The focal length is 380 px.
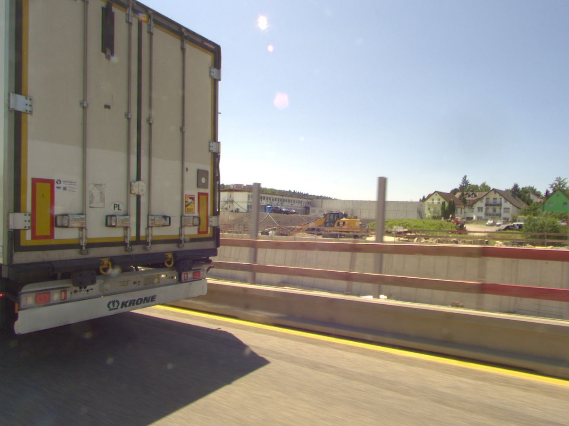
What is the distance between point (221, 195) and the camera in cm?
514

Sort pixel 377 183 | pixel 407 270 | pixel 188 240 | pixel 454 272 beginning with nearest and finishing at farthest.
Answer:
1. pixel 188 240
2. pixel 377 183
3. pixel 454 272
4. pixel 407 270

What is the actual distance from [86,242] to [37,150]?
0.86 metres

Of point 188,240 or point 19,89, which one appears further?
point 188,240

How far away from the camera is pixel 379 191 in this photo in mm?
11605

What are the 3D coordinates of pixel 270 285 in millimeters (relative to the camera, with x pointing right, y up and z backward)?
(-1432, -7295, -39324)

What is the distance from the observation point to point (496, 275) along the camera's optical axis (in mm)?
28039

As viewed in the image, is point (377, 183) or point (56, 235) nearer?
point (56, 235)

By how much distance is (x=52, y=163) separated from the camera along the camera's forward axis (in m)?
3.46

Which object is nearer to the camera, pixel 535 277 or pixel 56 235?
pixel 56 235

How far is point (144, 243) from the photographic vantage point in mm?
4129

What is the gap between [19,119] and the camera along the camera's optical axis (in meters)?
3.41

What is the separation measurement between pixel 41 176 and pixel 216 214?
2146 mm

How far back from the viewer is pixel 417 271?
31424mm

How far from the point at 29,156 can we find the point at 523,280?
3128cm

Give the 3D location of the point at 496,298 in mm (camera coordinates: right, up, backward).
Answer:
(15966, -6222, -27669)

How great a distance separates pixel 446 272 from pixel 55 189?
31070mm

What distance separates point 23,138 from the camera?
133 inches

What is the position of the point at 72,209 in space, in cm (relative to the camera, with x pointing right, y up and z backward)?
(-190, 3, -352)

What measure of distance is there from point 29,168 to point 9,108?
0.74m

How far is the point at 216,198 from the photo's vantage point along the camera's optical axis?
5.11 meters

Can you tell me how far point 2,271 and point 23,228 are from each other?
1.95 m

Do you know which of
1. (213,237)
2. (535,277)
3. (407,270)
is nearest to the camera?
(213,237)
